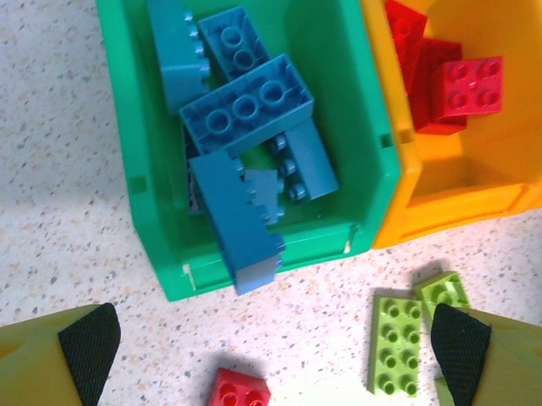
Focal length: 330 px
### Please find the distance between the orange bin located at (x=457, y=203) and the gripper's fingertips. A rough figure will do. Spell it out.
Sixteen centimetres

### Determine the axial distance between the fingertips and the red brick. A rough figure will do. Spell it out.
Five centimetres

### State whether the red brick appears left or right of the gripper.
Left

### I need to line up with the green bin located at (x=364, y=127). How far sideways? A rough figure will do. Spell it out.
Right by four centimetres

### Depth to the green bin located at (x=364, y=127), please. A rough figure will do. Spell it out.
Sixteen centimetres

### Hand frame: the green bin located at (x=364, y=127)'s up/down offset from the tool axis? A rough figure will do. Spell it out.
Up by three centimetres

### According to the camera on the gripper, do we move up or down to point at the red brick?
Down

